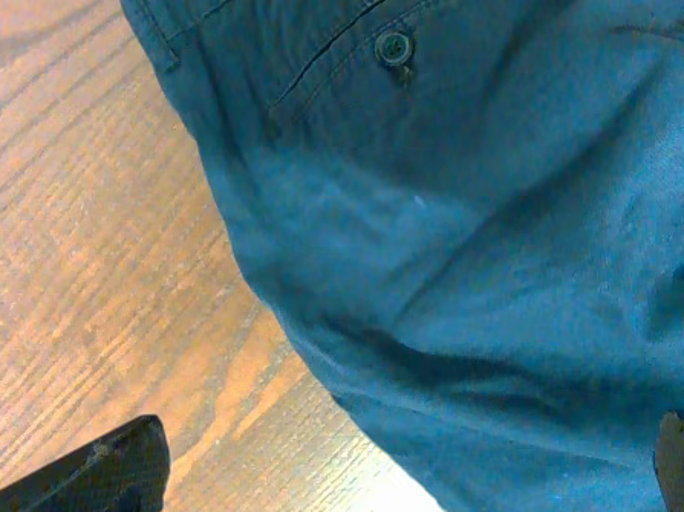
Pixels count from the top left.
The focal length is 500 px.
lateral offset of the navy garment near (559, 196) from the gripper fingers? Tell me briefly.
Just about 55 mm to the right.

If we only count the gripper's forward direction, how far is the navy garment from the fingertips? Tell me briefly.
Close to 106 mm.

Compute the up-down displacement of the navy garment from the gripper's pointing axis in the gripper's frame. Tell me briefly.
21 mm up relative to the gripper axis.

